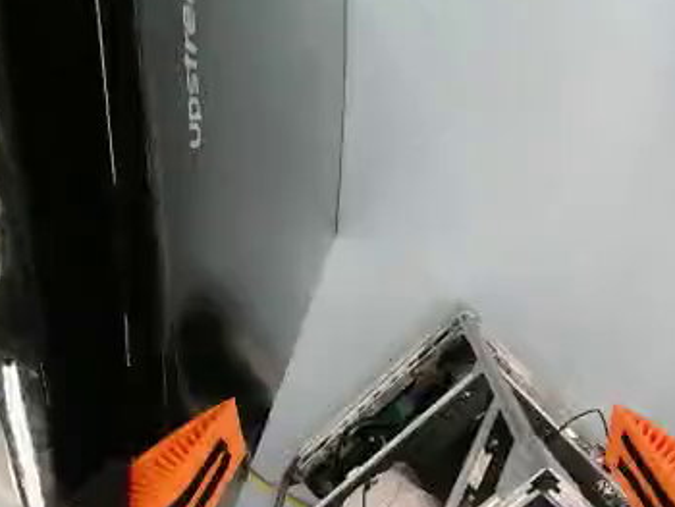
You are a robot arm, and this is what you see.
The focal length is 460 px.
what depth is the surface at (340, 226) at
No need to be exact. The camera is 93 centimeters from the surface at (340, 226).
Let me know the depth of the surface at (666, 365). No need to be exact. It's about 95 centimeters away.
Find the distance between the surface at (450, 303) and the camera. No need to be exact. The surface at (450, 303) sits about 95 centimeters away.
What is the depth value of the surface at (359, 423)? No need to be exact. 95 centimeters, roughly.
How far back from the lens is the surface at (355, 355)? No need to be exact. About 99 centimeters.
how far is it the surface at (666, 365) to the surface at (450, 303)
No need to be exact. Just about 55 centimeters.
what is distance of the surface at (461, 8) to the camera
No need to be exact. Its depth is about 83 centimeters.
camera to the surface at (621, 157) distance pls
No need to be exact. That's 86 centimeters.
